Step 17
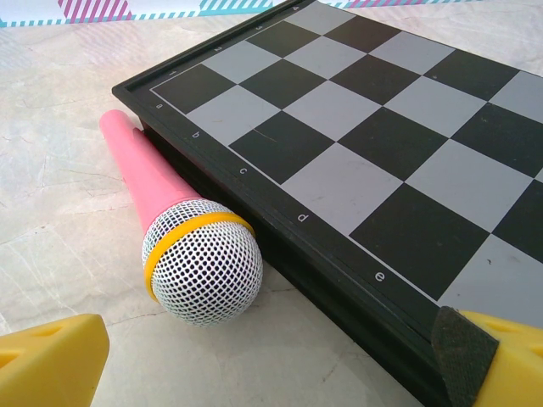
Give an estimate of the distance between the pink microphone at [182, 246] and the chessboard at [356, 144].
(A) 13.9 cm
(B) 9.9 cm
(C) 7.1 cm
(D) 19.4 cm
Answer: B
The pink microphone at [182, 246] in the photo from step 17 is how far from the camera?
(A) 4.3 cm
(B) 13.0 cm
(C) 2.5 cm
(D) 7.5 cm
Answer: B
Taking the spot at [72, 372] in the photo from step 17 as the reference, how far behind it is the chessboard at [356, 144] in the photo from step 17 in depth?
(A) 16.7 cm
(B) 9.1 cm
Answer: B
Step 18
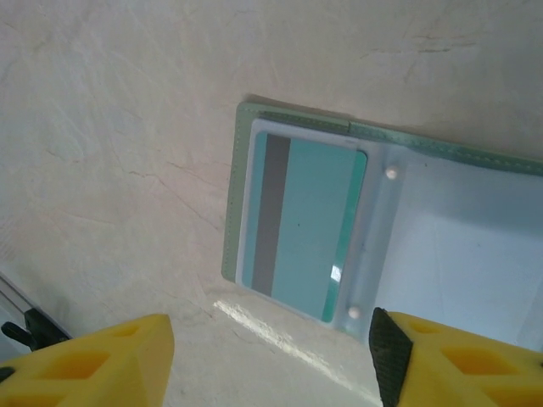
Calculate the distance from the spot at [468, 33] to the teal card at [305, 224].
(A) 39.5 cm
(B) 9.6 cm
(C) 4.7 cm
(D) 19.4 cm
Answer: B
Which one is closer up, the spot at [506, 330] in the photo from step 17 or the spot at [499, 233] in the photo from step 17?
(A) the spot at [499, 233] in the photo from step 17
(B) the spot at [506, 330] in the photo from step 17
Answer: B
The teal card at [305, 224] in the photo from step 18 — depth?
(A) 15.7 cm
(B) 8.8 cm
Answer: A
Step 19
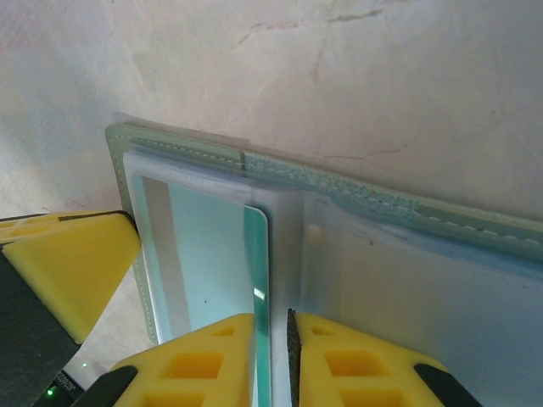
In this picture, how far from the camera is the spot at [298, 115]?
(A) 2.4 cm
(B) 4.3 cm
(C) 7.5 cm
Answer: C
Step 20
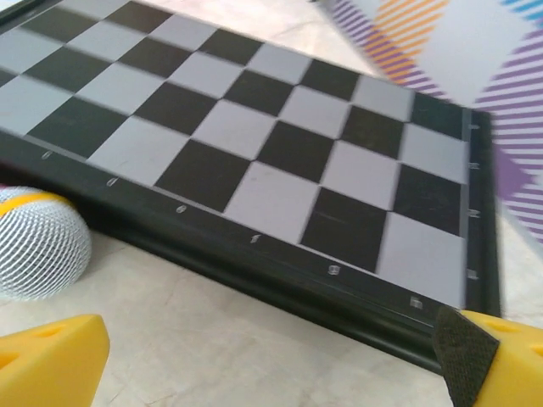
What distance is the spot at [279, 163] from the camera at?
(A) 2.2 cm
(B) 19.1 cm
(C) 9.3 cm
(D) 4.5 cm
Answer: B
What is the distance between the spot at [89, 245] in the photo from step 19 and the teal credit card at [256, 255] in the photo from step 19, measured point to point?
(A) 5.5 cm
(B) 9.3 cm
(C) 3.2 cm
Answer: A
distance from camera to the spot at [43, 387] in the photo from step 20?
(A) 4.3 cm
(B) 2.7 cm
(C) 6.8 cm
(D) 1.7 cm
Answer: C
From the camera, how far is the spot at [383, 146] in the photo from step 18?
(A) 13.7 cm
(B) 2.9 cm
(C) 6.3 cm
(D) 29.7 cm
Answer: A
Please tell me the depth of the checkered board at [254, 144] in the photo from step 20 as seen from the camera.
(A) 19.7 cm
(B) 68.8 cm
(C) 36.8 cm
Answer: A
